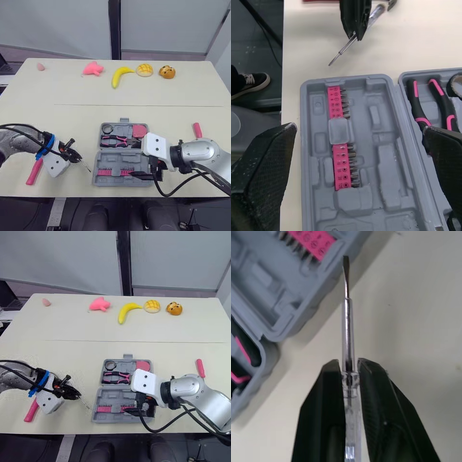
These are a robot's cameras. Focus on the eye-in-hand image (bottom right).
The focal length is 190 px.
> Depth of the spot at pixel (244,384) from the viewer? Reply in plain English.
Approximately 163 millimetres.
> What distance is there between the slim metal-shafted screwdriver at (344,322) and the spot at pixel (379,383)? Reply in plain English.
About 43 millimetres, straight-line.
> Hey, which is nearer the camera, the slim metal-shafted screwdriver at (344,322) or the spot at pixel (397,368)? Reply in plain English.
Looks like the slim metal-shafted screwdriver at (344,322).
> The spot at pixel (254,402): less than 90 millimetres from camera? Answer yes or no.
No
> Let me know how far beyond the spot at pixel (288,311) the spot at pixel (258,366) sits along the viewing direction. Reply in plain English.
It's 23 millimetres farther away.
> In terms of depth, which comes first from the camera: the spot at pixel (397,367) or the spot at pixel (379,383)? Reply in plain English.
Going with the spot at pixel (379,383).
